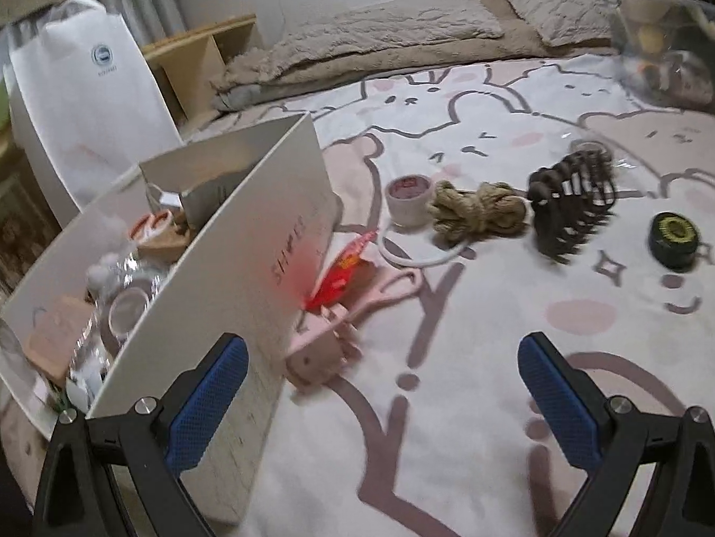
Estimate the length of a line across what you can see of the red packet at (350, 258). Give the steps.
Physical size: about 7.2 cm
Edge pixels: (317, 309), (369, 231)
Size in the image = sqrt((369 - 317)^2 + (309 - 231)^2) = 94 px
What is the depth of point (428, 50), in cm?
71.1
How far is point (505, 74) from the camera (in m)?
0.55
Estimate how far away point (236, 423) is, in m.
0.14
